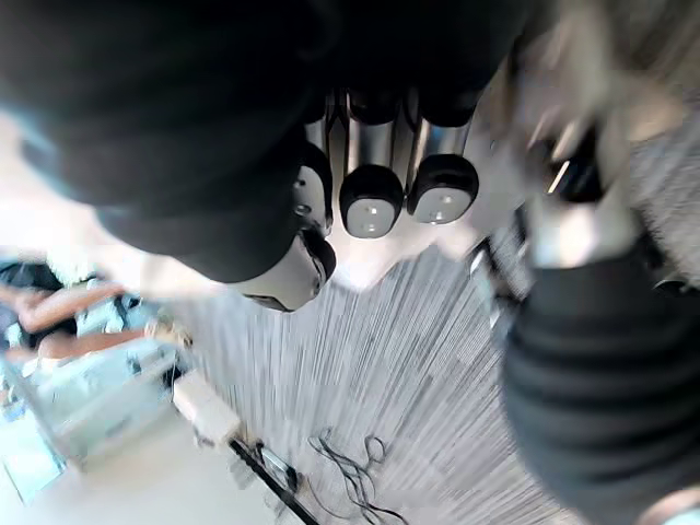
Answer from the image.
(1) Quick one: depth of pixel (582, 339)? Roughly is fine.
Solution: 14 cm.
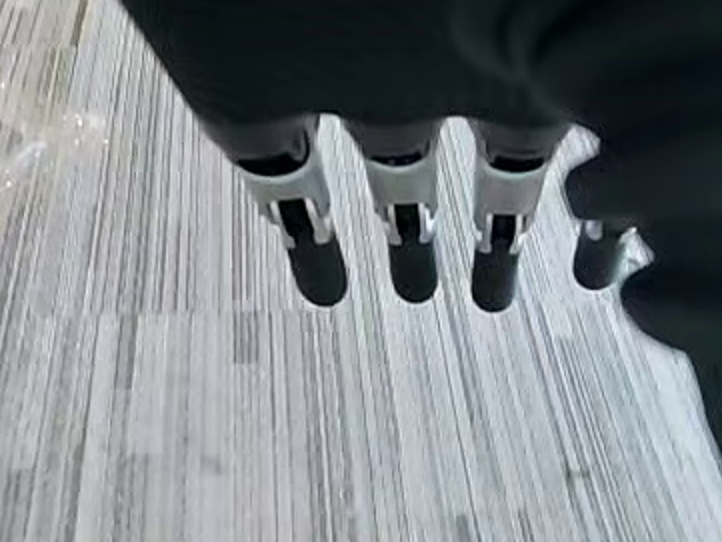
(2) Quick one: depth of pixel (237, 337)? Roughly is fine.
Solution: 75 cm.
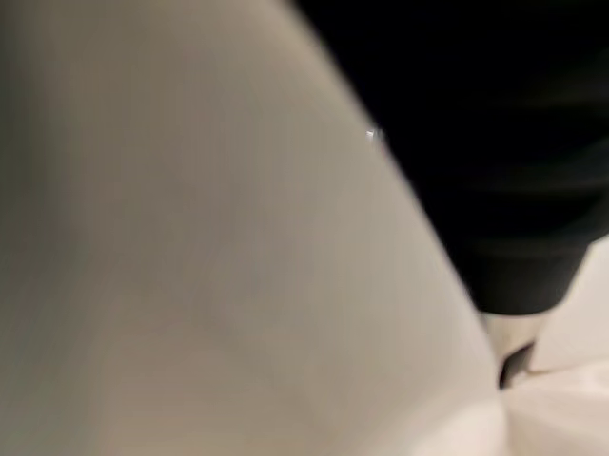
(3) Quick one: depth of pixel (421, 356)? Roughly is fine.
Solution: 9 cm.
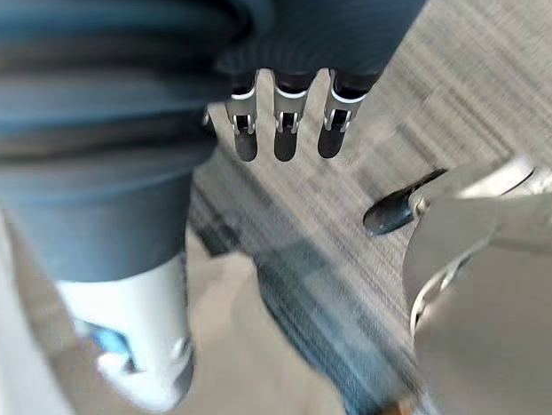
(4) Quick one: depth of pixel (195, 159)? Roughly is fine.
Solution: 6 cm.
